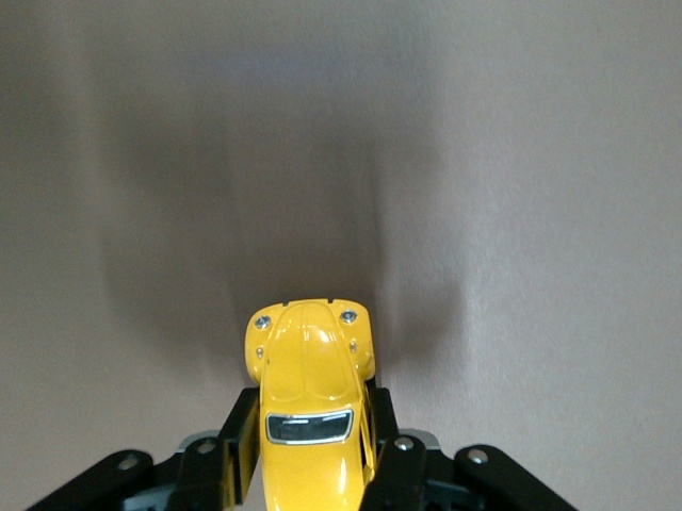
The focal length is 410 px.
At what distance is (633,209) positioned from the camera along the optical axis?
145 millimetres

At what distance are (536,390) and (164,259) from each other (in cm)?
15.6

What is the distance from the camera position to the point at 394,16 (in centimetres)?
14.4

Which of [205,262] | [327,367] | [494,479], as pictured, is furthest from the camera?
[205,262]

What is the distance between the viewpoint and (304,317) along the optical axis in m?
0.14

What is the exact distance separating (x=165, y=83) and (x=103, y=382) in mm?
129

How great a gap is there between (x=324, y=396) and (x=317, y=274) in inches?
1.95

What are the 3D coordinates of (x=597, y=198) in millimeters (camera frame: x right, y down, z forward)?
(91, -21, 146)

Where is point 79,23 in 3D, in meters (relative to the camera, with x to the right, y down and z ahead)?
(-0.100, -0.089, 0.155)

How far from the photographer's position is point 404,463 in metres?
0.11

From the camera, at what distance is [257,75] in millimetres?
152

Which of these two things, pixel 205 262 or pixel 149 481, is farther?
pixel 205 262

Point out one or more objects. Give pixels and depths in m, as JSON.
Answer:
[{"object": "car", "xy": [310, 409], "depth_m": 0.129}]

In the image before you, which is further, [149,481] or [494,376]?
[494,376]

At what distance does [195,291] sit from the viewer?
168 mm

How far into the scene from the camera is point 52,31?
156 millimetres

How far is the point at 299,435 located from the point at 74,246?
12.3 centimetres

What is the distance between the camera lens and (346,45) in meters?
0.15
